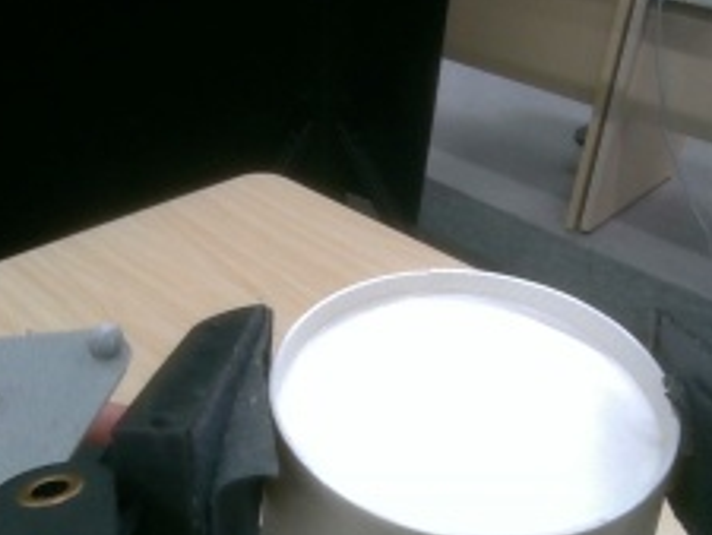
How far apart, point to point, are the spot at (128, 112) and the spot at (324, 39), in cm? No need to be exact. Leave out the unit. 40
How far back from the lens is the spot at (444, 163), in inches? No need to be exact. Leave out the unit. 78
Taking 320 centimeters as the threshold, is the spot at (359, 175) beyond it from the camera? no
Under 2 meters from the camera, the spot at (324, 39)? yes
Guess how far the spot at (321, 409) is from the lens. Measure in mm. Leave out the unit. 83
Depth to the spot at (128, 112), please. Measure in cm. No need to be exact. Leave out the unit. 110
